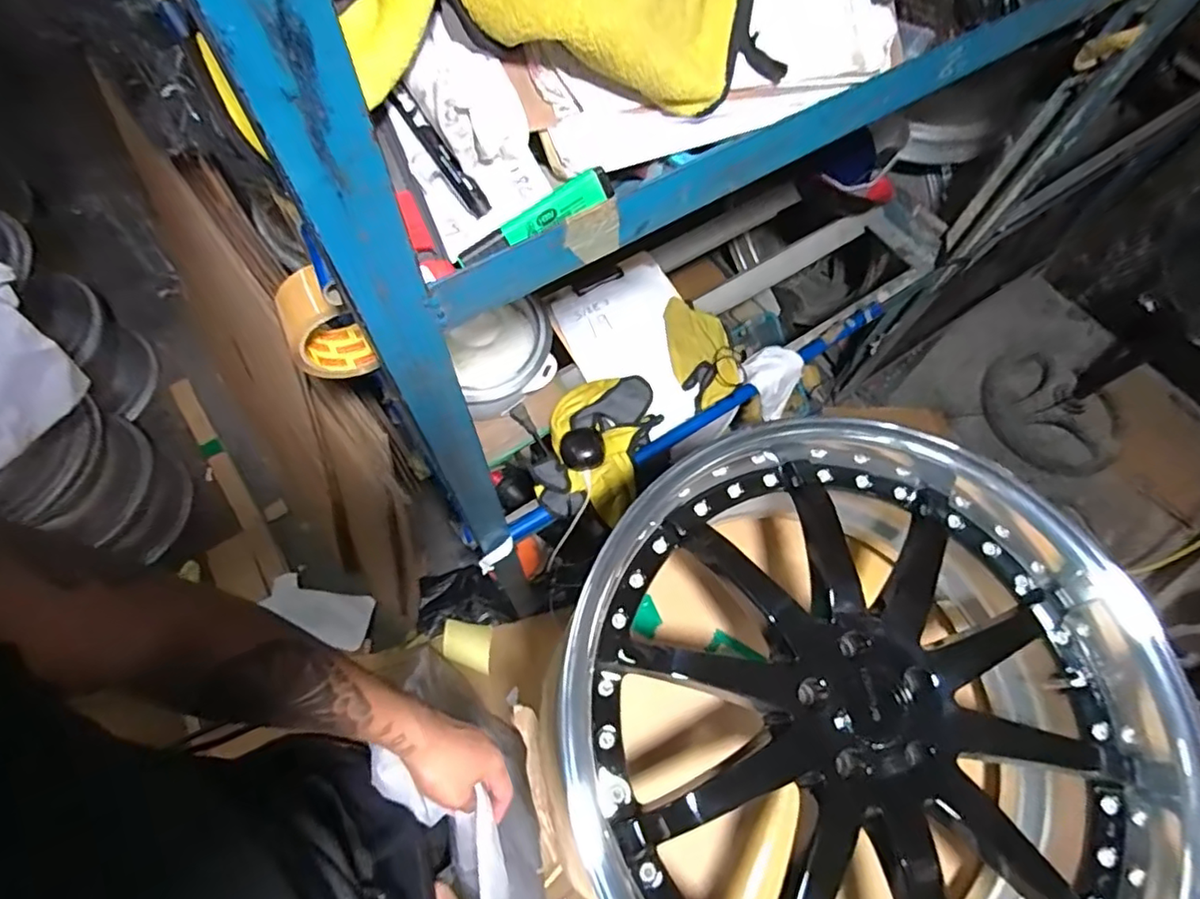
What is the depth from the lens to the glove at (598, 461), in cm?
91.3
